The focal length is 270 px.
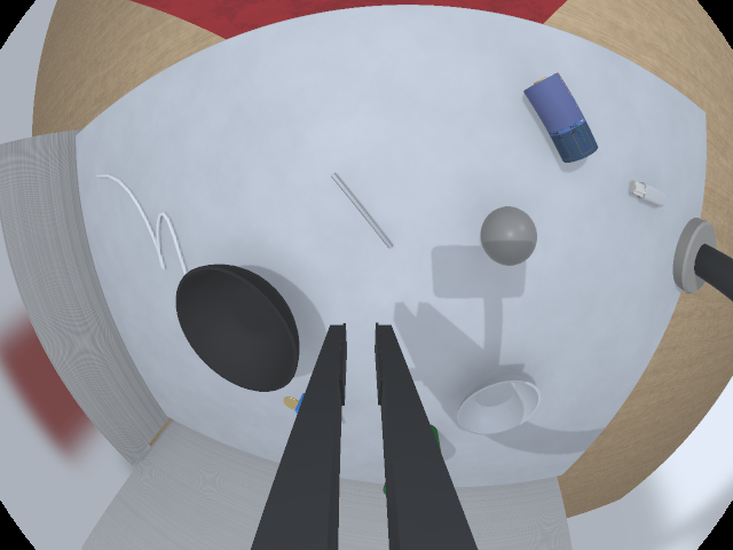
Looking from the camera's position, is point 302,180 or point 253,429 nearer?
point 302,180

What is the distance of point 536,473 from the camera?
0.33 meters

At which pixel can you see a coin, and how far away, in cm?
(290, 402), 31.7 cm

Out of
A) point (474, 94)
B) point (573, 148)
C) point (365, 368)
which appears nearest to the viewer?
point (573, 148)

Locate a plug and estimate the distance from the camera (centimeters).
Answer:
(647, 193), 13.5 centimeters

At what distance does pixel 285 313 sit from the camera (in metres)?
0.20

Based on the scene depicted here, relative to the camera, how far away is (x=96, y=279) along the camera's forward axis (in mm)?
319

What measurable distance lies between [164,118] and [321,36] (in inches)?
7.39

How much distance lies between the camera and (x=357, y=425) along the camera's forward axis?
12.44 inches

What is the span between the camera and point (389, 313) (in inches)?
9.39

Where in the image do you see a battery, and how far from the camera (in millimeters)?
(561, 118), 124 millimeters

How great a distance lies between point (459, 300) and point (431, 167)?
0.373 ft

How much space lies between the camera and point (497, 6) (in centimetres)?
36.9

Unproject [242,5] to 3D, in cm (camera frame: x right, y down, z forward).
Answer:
(-31.1, -67.5, 36.9)

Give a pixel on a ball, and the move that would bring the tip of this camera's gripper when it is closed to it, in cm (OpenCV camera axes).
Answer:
(509,236), offset (9.4, -5.4, 2.9)

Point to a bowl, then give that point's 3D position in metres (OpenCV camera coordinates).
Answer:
(238,325), at (-0.143, 0.057, 0.273)

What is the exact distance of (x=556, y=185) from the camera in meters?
0.17

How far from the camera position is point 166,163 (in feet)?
0.70

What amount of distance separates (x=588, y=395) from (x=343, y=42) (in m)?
0.47

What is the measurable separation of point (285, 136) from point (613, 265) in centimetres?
32.0

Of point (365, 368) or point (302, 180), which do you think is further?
point (365, 368)

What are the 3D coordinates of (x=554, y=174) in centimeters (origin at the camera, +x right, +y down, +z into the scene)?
(14.9, -8.0, 16.5)
